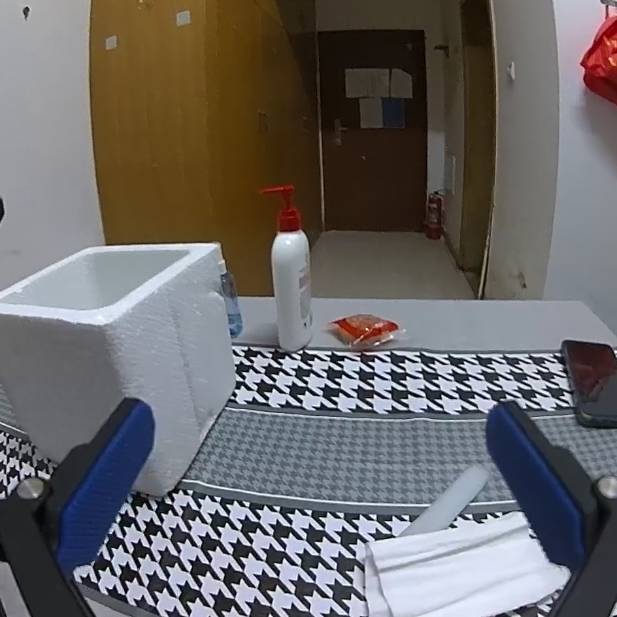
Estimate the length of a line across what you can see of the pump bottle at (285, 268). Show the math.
True size ≈ 4.8 cm
Endpoints: (271, 270), (310, 265)
Size in the image = √((310 − 271)² + (270 − 265)²) = 39 px
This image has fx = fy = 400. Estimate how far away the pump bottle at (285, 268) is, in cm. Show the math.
Distance from the camera = focal length × true size / size in the image = 400 × 4.8 / 39 = 49.2 cm
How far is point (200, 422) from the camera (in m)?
0.337
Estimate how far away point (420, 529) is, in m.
0.238
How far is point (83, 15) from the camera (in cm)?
122.3
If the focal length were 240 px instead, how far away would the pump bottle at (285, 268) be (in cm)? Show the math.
Distance from the camera = focal length × true size / size in the image = 240 × 4.8 / 39 = 29.5 cm
